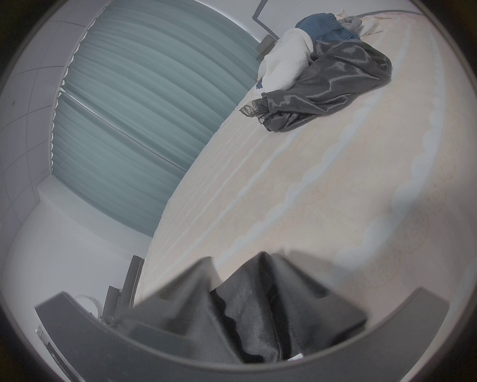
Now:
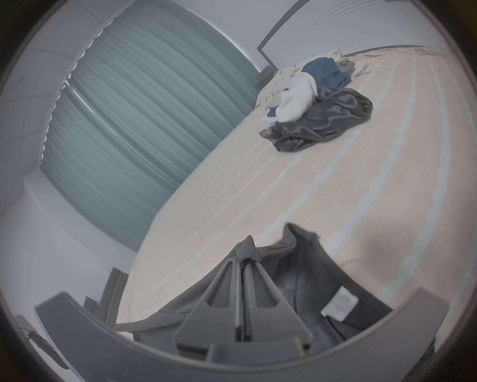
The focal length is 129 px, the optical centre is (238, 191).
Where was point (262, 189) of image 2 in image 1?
[244, 183]
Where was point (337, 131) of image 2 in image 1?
[342, 98]
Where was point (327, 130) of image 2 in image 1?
[329, 98]
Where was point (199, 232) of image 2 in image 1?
[189, 228]
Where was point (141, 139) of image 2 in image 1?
[144, 130]
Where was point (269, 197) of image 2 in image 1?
[248, 196]
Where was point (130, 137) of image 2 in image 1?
[133, 130]
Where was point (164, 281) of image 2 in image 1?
[163, 274]
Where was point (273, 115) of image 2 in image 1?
[261, 85]
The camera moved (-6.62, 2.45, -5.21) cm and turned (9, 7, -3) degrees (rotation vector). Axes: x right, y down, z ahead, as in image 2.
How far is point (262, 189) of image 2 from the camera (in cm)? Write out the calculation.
Match in image 1: (244, 183)
Lens distortion: small
Without the rotation = (244, 183) rotated by (-9, -7, 3) degrees = (228, 203)
Parallax in x = 228 - 262 = -34 px
Pixels from centre = 228 - 238 = -10 px
Depth = (focal length * move right - pixels from centre * move ahead) / parallax = (129 * (-6.62) - (-10) * (-5.21)) / (-34) = (-853.98 - 52.1) / (-34) = -906.08 / (-34) = 26.6 cm
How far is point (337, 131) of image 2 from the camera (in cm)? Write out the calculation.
Match in image 1: (342, 98)
Lens distortion: too large to triangulate
Depth ≈ 19.0 cm
